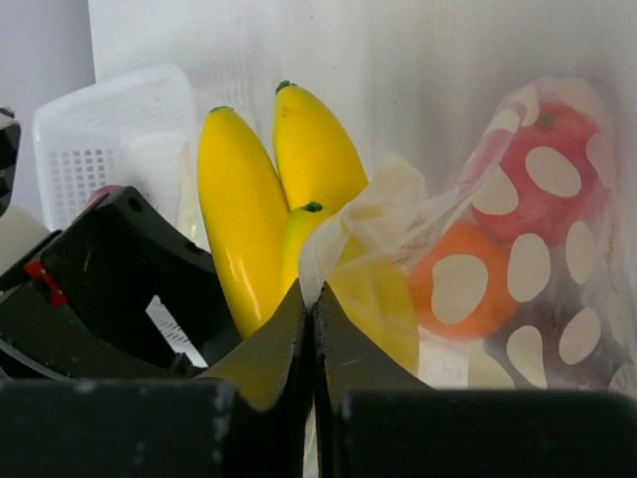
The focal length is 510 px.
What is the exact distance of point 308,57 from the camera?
1.411 ft

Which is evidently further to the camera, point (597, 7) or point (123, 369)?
point (597, 7)

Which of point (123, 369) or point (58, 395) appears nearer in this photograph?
point (58, 395)

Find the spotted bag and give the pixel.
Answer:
(544,253)

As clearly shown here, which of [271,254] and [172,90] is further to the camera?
[172,90]

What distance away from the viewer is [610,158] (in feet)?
0.904

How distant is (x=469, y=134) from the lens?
1.136 feet

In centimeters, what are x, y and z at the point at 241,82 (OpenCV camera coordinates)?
(-7.7, -15.7, 48.4)

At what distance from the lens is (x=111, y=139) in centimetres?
59.6

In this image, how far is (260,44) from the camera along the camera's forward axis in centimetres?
46.2

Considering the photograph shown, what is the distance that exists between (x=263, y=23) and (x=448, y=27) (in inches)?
7.38

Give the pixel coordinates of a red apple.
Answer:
(539,161)

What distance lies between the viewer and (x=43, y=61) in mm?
673

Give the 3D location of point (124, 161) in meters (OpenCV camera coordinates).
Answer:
(-0.244, -0.100, 0.608)

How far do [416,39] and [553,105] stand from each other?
0.129 m

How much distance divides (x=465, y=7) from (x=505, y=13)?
30mm

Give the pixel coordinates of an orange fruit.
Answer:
(461, 280)

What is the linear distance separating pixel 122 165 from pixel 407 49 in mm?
400

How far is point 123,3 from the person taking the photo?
0.615 meters

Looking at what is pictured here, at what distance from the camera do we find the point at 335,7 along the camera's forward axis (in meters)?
0.403
